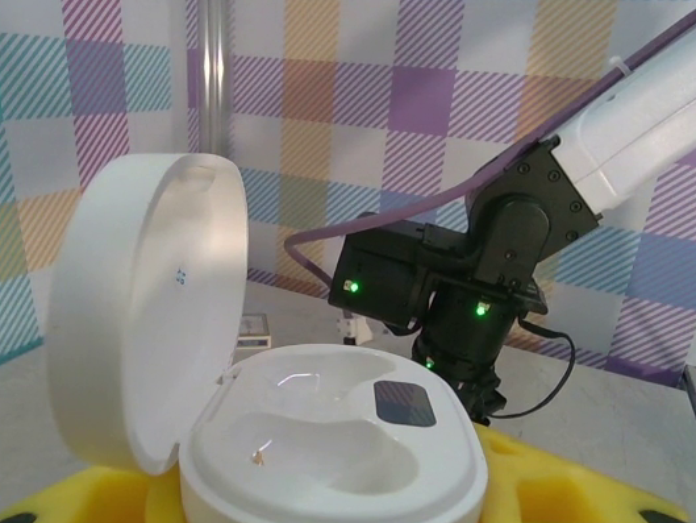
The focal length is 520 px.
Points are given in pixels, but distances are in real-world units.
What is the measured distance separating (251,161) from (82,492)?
818mm

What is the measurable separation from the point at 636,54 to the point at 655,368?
0.530 meters

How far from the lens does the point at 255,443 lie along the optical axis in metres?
0.075

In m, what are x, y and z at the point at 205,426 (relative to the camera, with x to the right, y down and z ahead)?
(-0.021, 0.025, 0.077)

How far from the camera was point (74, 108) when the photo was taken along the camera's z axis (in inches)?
24.28

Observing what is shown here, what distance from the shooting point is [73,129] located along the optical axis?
0.622m

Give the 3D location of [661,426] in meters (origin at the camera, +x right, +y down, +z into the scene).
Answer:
(0.332, 0.174, 0.553)

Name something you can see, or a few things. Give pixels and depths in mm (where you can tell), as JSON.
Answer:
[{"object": "lid", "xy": [148, 315]}, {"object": "charging case", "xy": [338, 460], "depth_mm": 74}]

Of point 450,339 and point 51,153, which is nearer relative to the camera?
point 450,339

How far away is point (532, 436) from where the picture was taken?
517 millimetres

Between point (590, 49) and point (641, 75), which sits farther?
point (590, 49)

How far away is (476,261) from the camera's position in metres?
0.314

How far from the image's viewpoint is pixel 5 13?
52.0cm

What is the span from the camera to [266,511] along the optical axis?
64mm

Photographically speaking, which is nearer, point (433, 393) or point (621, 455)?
point (433, 393)

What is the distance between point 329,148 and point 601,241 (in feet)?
1.333

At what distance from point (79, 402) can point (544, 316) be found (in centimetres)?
74.5

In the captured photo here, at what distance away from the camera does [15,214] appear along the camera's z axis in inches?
22.52
